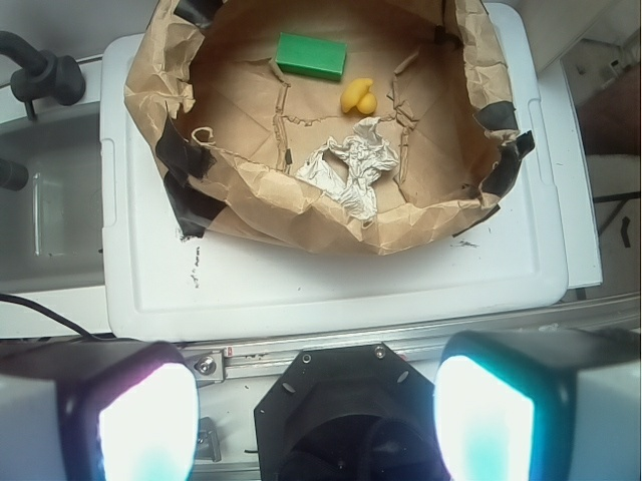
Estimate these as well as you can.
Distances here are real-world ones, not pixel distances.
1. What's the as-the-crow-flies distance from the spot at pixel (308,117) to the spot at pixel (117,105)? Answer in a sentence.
The 3D distance between the spot at pixel (308,117) and the spot at pixel (117,105) comes to 18.6 cm.
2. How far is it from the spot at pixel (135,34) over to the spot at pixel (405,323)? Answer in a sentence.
The distance separating the spot at pixel (135,34) and the spot at pixel (405,323) is roughly 38.1 cm.
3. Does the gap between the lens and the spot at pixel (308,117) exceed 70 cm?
nope
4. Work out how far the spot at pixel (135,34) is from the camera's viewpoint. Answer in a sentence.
The spot at pixel (135,34) has a depth from the camera of 31.1 cm.
